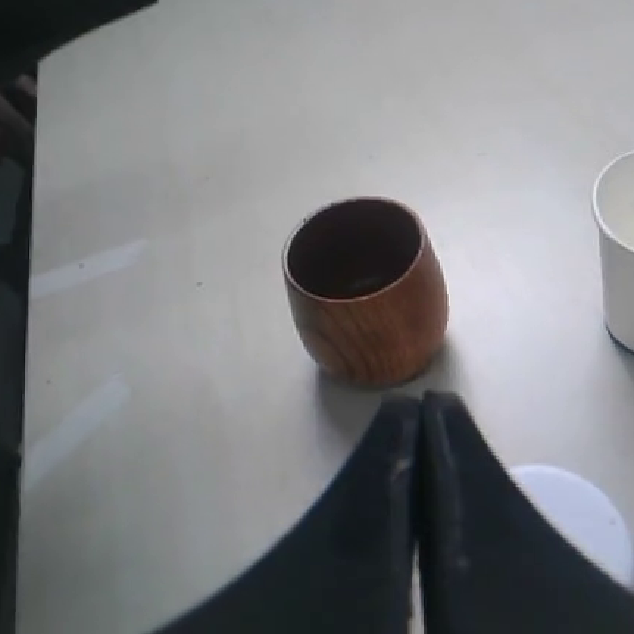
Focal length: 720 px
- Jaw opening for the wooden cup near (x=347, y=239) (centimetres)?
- It measures about 7.1 cm.
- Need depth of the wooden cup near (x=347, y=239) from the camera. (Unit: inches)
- Somewhere near 14.3 in.
